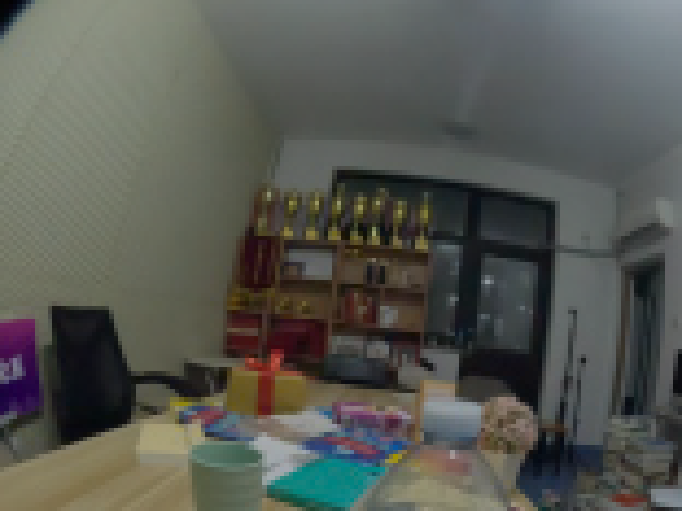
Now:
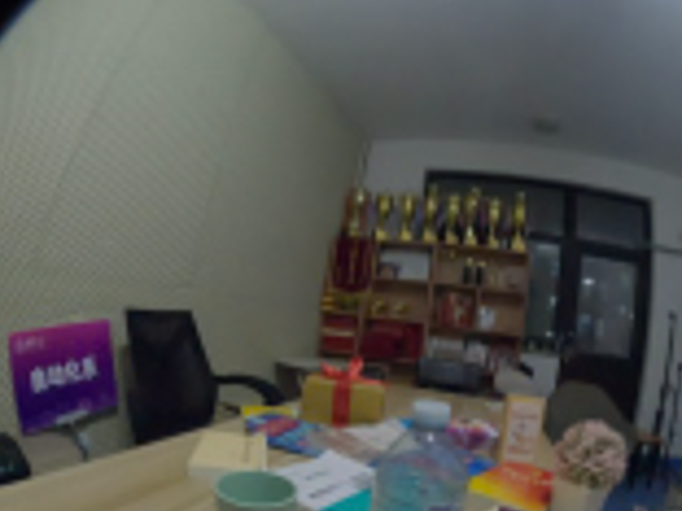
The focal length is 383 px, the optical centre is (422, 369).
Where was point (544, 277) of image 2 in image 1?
[444, 276]
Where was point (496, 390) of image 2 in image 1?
[399, 385]
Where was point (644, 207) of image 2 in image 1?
[549, 210]
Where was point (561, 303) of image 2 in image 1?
[461, 301]
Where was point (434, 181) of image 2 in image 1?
[342, 181]
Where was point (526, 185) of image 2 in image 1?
[431, 186]
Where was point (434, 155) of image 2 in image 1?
[344, 155]
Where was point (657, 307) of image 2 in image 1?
[558, 304]
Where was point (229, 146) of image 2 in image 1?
[153, 141]
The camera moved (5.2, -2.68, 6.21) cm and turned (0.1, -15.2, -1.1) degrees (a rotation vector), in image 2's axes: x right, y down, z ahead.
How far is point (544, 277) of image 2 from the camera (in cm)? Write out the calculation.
In image 1: (444, 276)
Lens distortion: too large to triangulate
Estimated depth ≈ 346.8 cm
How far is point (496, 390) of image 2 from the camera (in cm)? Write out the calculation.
In image 1: (399, 385)
Lens distortion: small
With the camera's turn undone = (399, 385) rotated by (-0.1, 15.2, 1.1) degrees = (501, 387)
Disparity in x = 501 − 496 = 5 px, too small to triangulate
Estimated depth ≈ 309.3 cm
